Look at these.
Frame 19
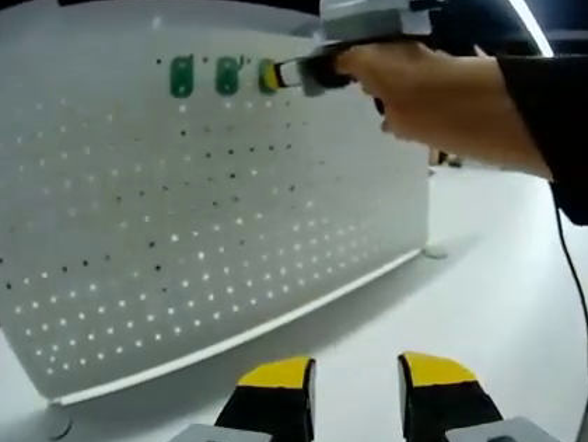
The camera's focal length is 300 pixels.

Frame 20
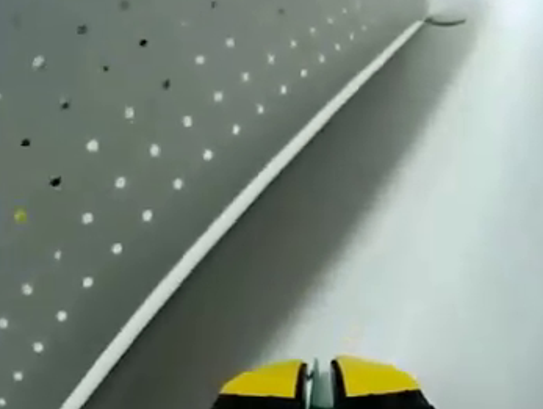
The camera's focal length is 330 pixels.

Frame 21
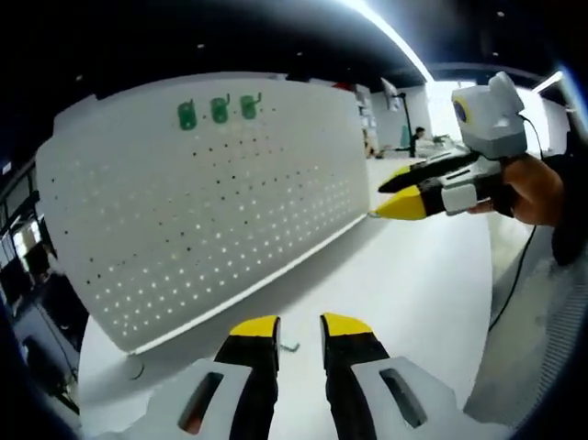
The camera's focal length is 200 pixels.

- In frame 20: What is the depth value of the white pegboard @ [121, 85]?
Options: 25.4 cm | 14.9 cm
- 14.9 cm
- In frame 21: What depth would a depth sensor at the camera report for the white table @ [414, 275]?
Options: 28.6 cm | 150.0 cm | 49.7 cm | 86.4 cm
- 28.6 cm
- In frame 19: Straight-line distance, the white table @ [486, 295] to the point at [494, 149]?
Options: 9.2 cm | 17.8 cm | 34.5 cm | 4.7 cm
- 34.5 cm
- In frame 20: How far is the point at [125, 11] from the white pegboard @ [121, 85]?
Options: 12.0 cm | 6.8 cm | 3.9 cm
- 3.9 cm
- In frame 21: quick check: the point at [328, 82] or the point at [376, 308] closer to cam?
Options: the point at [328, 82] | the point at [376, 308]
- the point at [376, 308]
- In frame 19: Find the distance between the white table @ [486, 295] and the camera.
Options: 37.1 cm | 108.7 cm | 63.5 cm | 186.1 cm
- 37.1 cm
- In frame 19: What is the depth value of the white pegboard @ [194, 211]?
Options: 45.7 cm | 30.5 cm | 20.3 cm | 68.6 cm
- 30.5 cm
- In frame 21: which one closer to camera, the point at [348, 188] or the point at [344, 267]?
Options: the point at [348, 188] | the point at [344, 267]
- the point at [344, 267]
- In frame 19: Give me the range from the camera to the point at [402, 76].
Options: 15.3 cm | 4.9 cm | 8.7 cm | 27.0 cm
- 15.3 cm
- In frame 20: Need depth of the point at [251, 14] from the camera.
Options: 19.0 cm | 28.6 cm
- 19.0 cm
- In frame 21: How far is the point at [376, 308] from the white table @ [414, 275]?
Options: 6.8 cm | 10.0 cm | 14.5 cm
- 10.0 cm
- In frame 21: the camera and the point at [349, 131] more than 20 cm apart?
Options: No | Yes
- Yes
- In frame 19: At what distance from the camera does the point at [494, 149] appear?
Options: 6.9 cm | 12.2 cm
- 12.2 cm
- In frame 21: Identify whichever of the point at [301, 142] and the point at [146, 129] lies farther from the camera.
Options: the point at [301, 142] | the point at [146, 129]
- the point at [301, 142]
